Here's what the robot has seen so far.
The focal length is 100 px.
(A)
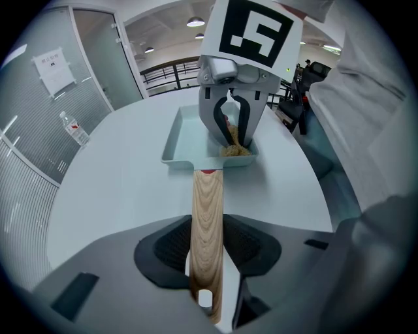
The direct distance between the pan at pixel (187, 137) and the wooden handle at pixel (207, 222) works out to 196 mm.
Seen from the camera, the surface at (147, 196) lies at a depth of 164 mm.
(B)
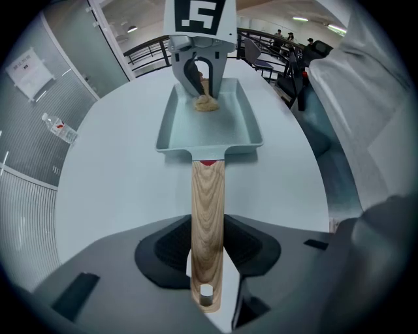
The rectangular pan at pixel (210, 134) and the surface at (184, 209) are 139 mm apart.
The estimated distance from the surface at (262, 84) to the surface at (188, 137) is 304 mm.
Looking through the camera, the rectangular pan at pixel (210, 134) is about 180 mm away.
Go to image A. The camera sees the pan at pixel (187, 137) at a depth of 233 mm.
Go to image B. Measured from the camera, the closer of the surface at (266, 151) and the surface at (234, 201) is the surface at (234, 201).
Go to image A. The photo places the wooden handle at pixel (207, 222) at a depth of 96 mm.
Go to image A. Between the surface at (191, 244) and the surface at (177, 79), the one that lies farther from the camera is the surface at (177, 79).
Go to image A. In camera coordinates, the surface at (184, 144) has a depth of 222 mm.
